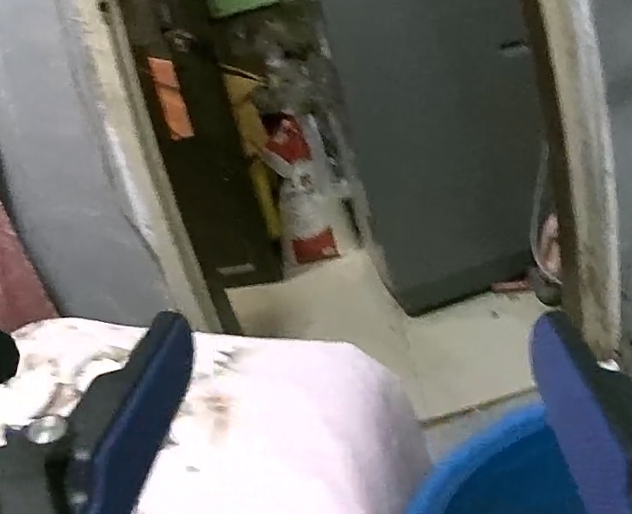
distance camera the spot at pixel (265, 322)
Use m. Answer: 1.54 m
how far away is the spot at pixel (360, 266) from the camera in this shot
Use m. Answer: 1.68 m
Of the spot at pixel (576, 60) and the spot at pixel (275, 75), is the latter farther from the camera? Answer: Yes
Quick one: depth of the spot at pixel (221, 124)? Use m. Answer: 1.57 m
